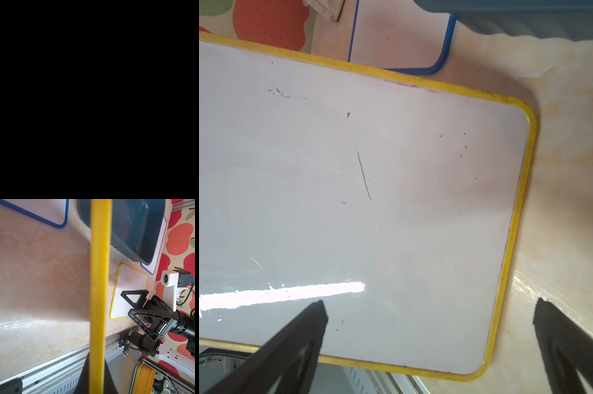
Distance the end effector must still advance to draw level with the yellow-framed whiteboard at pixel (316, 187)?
83 millimetres.
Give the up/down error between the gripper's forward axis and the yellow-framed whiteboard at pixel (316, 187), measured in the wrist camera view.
Up by 20 millimetres.
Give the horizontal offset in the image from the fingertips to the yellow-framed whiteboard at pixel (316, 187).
Left by 81 millimetres.
